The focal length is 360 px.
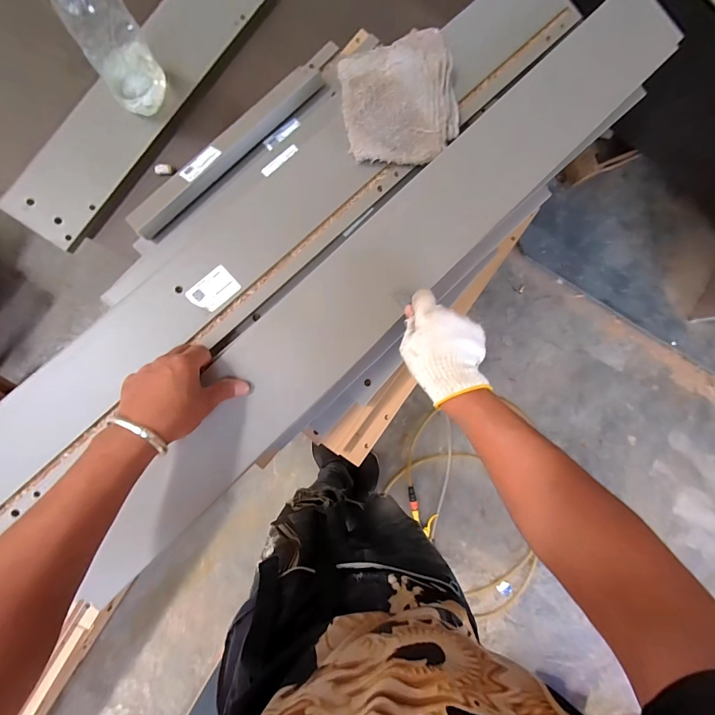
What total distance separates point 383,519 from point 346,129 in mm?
735

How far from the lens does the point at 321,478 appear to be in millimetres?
1086

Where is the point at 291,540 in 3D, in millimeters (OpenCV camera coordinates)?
(-108, 302, 591)

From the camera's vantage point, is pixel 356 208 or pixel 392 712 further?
pixel 356 208

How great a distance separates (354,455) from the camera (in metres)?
0.609

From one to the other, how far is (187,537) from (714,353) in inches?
77.08

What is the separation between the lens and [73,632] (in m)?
0.877

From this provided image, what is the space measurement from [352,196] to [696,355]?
1.543 metres

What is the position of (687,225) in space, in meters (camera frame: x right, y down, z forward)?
(1.210, -0.483, 1.316)

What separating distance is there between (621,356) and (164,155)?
5.060ft

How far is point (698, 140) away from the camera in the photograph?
4.043 feet

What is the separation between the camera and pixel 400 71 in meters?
0.487

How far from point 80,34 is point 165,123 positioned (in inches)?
5.79

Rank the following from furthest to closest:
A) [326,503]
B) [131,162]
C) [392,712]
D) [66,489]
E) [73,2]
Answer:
1. [326,503]
2. [131,162]
3. [73,2]
4. [66,489]
5. [392,712]

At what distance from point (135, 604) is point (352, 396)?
112.5 cm

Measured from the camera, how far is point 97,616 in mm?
913

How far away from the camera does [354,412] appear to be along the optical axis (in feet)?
1.878

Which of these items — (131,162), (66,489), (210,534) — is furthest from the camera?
(210,534)

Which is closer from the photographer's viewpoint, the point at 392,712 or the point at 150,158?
the point at 392,712

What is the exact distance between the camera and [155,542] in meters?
0.415

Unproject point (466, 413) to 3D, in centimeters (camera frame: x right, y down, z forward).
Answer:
(11.8, 6.0, 38.8)

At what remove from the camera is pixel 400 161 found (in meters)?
0.489

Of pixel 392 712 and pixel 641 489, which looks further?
pixel 641 489
